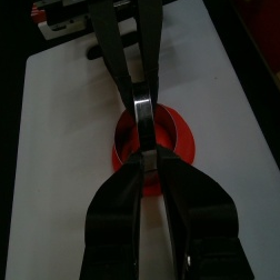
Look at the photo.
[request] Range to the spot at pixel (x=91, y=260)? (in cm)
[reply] Roughly 6.7 centimetres.
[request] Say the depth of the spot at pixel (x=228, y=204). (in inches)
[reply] 2.9 inches or so.
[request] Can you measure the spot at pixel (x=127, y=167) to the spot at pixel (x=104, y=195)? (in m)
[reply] Roughly 0.031 metres.
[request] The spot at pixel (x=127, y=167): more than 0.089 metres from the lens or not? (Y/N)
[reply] Y
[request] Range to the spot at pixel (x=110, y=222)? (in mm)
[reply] 71 millimetres, roughly.
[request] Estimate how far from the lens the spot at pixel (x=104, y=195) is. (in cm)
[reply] 8.3 centimetres, roughly.
